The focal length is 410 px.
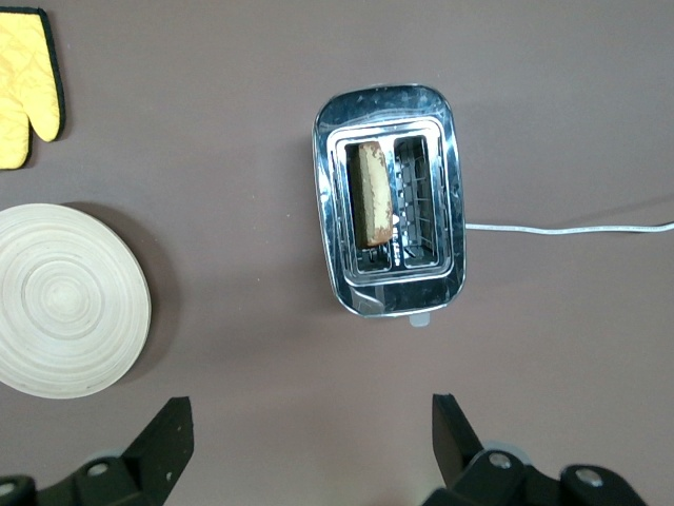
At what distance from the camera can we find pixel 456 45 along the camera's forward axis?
57.9cm

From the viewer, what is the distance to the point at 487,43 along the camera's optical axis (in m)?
0.578

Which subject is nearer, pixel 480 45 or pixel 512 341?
pixel 480 45

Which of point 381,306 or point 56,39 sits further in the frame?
point 56,39

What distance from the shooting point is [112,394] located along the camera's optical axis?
677 millimetres

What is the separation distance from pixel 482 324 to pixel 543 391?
15.3cm

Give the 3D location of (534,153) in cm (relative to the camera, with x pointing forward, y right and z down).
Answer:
(59.7, 28.7, -14.9)

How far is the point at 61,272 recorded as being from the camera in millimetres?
628

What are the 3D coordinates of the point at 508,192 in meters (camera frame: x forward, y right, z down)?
(0.607, 0.252, -0.093)

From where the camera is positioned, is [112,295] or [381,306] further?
[112,295]

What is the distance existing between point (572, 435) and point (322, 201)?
578 millimetres

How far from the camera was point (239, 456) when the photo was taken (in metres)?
0.685

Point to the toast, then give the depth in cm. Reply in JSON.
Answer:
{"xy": [373, 194], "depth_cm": 39.7}

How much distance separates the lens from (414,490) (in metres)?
0.685

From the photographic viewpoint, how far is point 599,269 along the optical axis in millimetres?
619

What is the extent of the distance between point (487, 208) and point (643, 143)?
24.3 cm

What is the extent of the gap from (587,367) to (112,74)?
858 millimetres

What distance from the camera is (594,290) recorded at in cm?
62.5

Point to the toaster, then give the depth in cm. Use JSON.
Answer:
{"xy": [449, 200], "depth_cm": 43.5}
